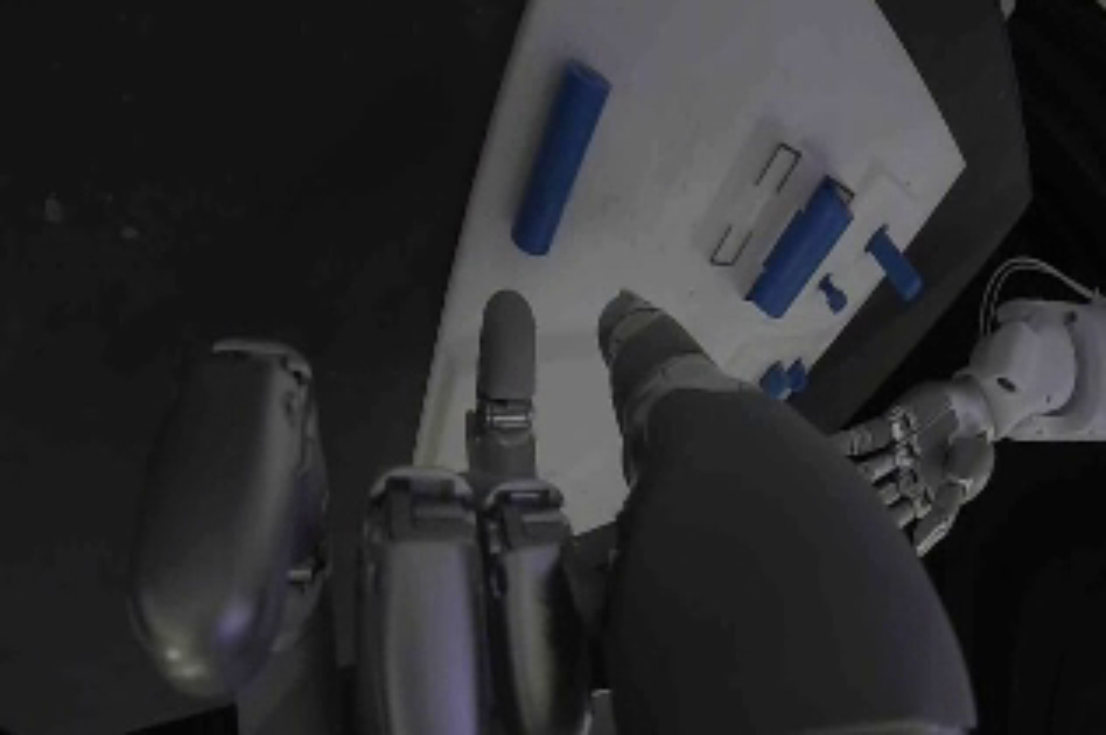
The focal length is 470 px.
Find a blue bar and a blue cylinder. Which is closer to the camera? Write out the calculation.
Blue bar: at (813, 232), depth ≈ 20.4 cm
Blue cylinder: at (582, 96), depth ≈ 12.1 cm
Compare the depths: 12.1 < 20.4
Answer: blue cylinder
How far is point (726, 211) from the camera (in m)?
0.203
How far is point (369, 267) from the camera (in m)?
0.145
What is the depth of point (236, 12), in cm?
7.4
